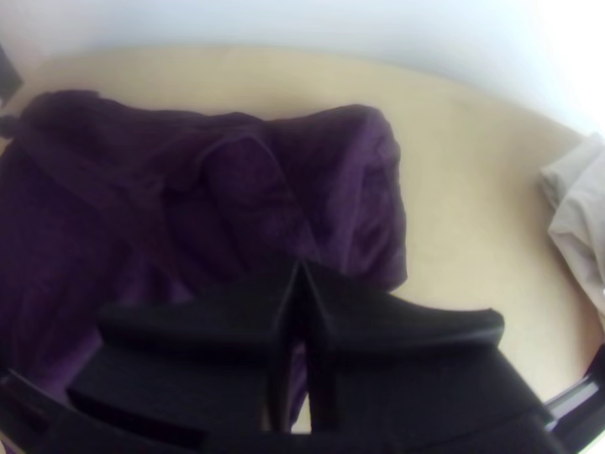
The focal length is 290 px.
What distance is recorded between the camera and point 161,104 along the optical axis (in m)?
0.26

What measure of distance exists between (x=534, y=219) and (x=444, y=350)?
0.23m

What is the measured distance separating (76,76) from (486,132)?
605 millimetres

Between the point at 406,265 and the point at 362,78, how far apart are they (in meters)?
0.19

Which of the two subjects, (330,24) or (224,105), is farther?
(330,24)

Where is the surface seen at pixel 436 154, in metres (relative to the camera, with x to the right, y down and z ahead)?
(0.112, -0.058, 0.217)

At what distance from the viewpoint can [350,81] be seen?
26.0 cm

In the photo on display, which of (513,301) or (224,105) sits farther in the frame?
(224,105)

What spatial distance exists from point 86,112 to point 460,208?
0.38 metres

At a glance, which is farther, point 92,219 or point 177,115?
point 177,115

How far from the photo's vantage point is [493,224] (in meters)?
0.19

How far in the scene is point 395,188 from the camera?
19.2cm

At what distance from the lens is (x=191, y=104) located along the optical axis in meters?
0.26

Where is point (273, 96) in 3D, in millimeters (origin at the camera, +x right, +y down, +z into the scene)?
(-28, -124, 255)

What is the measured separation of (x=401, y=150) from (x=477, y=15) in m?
0.26

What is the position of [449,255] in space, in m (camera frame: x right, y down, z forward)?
(0.102, 0.022, 0.181)

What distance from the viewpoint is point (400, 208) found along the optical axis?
190 millimetres

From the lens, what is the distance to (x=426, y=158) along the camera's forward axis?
0.22m

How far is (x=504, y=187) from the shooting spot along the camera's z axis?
0.20 m

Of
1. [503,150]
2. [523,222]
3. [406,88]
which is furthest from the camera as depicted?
[406,88]

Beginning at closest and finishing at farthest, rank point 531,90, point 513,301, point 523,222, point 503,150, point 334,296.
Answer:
point 334,296, point 513,301, point 523,222, point 503,150, point 531,90

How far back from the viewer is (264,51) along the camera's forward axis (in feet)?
0.96

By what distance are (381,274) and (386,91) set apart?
18.5 centimetres
